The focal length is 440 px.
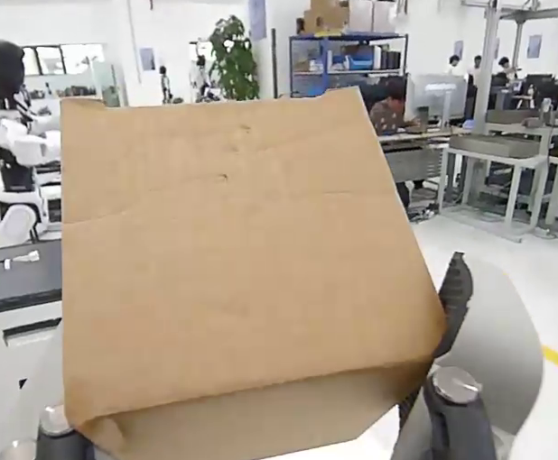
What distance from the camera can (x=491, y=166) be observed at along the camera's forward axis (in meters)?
4.522

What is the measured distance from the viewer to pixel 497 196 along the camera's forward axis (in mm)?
4480

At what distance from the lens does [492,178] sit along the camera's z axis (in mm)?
4537

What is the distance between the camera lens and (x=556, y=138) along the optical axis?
3796 mm

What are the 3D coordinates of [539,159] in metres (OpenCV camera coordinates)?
(2.112, -0.587, 3.564)

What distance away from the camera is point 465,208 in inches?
174.65

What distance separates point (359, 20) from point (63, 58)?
4.425m

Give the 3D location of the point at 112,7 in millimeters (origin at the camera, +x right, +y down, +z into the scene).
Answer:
(-2565, -3336, 6944)

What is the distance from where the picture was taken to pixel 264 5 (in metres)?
5.490

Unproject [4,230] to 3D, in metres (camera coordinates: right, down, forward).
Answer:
(-1.288, 0.005, 2.024)

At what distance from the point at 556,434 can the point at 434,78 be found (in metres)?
3.470

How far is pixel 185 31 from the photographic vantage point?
709.8cm

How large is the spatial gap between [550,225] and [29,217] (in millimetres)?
3964

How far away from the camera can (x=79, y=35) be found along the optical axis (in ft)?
22.504

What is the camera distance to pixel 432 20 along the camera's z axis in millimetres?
6494
